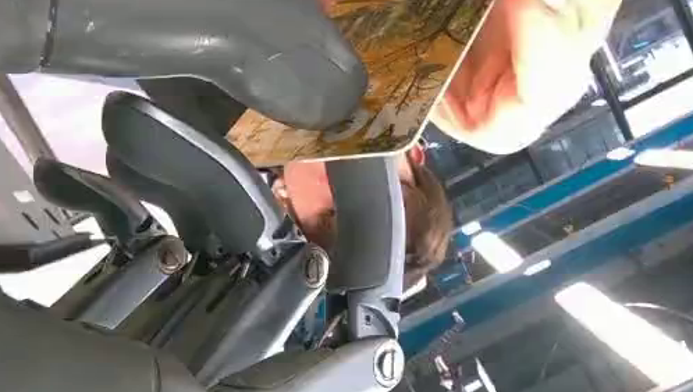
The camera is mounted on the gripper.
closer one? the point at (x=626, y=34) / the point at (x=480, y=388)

That's the point at (x=480, y=388).

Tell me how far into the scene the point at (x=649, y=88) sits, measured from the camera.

It's 5.13 m away.

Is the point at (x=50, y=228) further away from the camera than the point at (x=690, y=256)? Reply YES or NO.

NO

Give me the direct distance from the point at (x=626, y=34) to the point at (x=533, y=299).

They're about 2.45 m apart.

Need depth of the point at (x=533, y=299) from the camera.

It's roughly 4.28 m from the lens.

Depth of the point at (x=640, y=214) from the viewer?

Close to 4.20 m.

